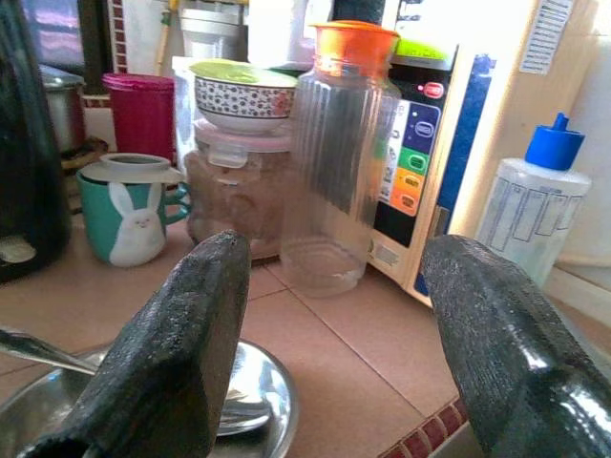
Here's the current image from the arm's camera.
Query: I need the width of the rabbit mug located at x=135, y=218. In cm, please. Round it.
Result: 10 centimetres
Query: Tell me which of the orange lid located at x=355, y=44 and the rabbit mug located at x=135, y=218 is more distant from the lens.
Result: the rabbit mug
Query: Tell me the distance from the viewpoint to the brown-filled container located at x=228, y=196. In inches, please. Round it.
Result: 15 inches
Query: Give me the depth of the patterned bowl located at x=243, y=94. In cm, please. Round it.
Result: 35 centimetres
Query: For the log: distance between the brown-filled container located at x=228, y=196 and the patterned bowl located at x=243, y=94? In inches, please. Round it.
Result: 4 inches
